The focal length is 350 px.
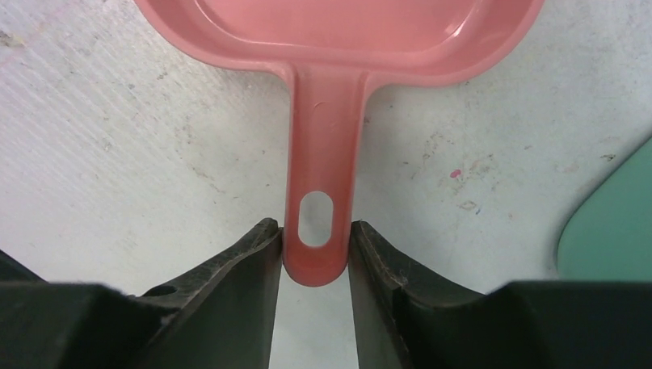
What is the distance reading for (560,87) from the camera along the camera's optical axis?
0.156m

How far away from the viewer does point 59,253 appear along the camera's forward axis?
0.610 ft

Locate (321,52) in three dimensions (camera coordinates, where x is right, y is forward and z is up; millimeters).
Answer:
(-2, 141, 53)

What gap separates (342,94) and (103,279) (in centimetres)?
17.2

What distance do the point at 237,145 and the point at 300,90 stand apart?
0.054m

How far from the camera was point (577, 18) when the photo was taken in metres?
0.145

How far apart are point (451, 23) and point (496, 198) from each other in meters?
0.090

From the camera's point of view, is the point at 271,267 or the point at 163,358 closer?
the point at 163,358

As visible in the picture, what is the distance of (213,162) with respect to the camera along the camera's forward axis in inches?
6.56

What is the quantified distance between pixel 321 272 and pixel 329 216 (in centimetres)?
4.4

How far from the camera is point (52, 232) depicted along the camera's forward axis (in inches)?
7.11

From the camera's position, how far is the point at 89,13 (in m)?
0.138

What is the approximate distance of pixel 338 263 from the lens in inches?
5.44

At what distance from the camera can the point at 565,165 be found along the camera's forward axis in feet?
0.567

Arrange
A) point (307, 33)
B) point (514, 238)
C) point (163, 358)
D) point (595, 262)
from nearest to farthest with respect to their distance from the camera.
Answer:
point (163, 358) < point (307, 33) < point (595, 262) < point (514, 238)

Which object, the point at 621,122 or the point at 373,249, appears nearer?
the point at 373,249

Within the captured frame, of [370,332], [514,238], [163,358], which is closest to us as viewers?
[163,358]

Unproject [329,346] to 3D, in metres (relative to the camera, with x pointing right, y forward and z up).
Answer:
(0.002, 0.222, -0.103)

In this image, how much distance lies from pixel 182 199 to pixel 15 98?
8.3cm

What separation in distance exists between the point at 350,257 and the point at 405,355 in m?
0.077

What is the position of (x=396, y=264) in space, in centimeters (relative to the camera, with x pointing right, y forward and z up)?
(1.9, 9.3, -2.1)

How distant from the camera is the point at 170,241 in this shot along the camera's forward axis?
0.606ft

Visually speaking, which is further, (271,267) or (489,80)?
(489,80)
